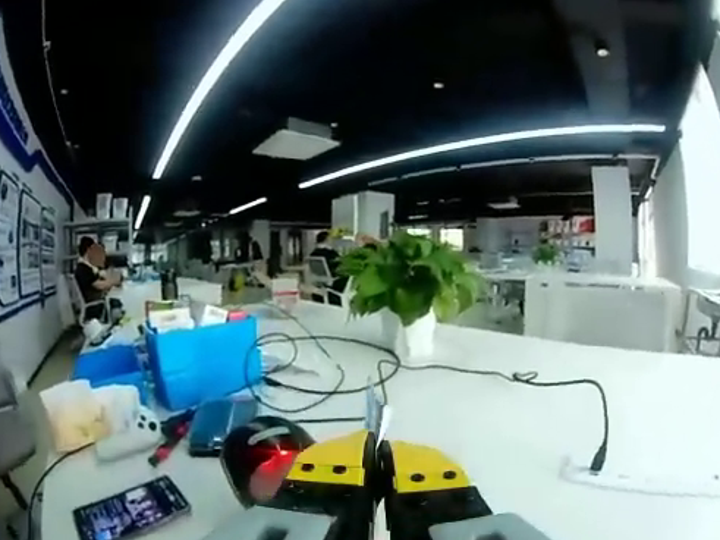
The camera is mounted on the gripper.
How far back from the lens is the scanner at x=266, y=460? Answer: 0.2 metres from the camera.
what depth is the spot at pixel x=144, y=294 at Answer: Estimated at 2.9 metres.
What distance separates the spot at pixel x=258, y=200 from the spot at pixel x=591, y=303? Answer: 5.5 metres
distance camera the spot at pixel x=459, y=203 Answer: Somewhere near 5.4 metres.
Find the distance between the potted plant at x=403, y=283 and the scanner at x=266, y=460. Answer: Best guess: 0.5 metres.
Roughly how far is the blue bin at x=201, y=361 from the spot at pixel x=144, y=294 in the actual scene? Answer: That's roughly 3.2 metres.
Need depth of the potted plant at x=403, y=283 from the camera. Answer: Maybe 0.7 metres.
